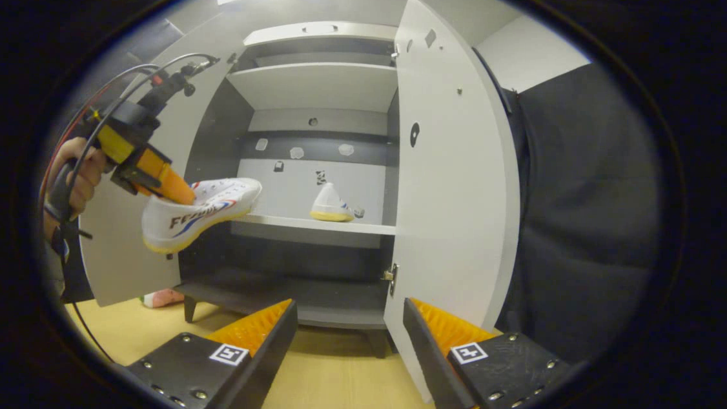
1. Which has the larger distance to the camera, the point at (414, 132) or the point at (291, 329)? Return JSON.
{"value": "point at (414, 132)"}
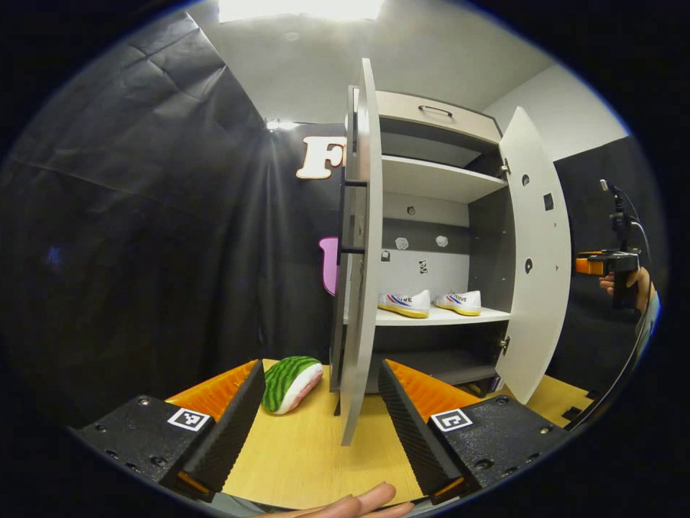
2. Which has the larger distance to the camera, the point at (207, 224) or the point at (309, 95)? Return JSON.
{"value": "point at (309, 95)"}
